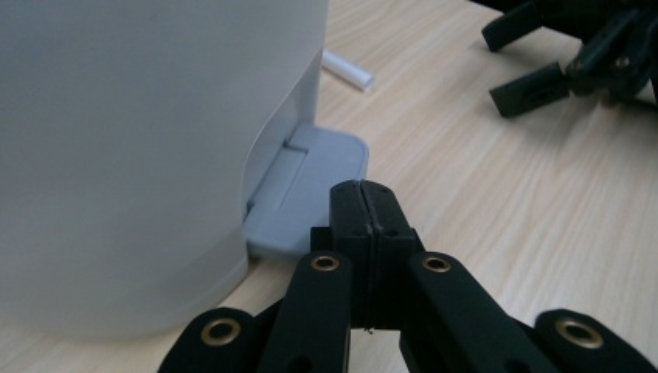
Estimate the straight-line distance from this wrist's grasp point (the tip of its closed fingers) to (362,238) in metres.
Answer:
0.037

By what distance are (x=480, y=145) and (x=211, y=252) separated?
0.175 meters

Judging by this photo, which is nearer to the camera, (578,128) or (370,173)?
(370,173)

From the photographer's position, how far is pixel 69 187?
0.227ft

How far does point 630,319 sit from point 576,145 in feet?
0.379

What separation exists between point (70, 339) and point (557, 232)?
22.4cm

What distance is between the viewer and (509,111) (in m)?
0.224

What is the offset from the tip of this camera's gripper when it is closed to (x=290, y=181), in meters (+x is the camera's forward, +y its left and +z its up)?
(0.030, 0.026, 0.010)

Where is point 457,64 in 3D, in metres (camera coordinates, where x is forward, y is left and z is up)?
(0.273, -0.104, 0.100)

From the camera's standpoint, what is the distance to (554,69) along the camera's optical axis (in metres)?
0.199

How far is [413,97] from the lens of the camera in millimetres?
241

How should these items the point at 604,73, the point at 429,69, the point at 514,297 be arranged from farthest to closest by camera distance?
the point at 429,69
the point at 604,73
the point at 514,297

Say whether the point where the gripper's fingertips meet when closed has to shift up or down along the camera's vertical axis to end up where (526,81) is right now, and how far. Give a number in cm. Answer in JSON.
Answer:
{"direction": "up", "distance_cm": 7.2}

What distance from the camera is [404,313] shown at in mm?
77

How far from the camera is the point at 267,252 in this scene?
11.7 centimetres

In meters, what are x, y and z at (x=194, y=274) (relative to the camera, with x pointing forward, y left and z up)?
(0.116, 0.046, -0.030)

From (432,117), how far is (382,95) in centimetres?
3.8

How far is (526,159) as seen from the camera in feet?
0.682

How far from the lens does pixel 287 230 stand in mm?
113

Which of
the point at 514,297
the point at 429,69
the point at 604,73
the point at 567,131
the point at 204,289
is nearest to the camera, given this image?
the point at 204,289

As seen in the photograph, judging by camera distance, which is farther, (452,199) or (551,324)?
(452,199)

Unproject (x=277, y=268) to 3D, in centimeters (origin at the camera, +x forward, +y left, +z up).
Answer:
(15.0, 2.3, -3.6)

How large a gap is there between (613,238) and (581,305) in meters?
0.050

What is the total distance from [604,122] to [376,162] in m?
0.175

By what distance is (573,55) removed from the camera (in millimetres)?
296

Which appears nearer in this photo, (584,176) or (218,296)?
(218,296)

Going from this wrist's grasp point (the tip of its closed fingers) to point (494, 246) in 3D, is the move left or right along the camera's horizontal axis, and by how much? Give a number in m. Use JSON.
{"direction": "right", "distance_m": 0.072}
